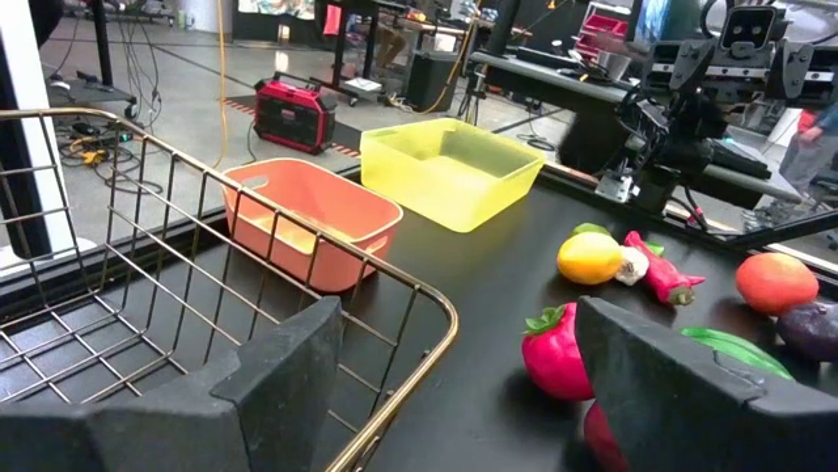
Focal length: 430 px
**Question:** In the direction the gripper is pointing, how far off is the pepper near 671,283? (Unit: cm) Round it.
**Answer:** Looks like 32 cm.

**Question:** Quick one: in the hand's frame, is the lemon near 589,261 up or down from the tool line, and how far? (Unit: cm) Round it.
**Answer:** You'd move 12 cm down.

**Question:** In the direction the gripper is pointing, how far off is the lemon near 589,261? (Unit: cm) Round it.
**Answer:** Looks like 31 cm.

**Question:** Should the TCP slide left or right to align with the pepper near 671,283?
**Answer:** Right, no doubt.

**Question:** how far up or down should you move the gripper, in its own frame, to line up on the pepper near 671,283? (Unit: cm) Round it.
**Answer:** Move 15 cm down.

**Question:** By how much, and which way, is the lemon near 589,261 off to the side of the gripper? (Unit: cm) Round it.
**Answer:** Just about 16 cm to the right.

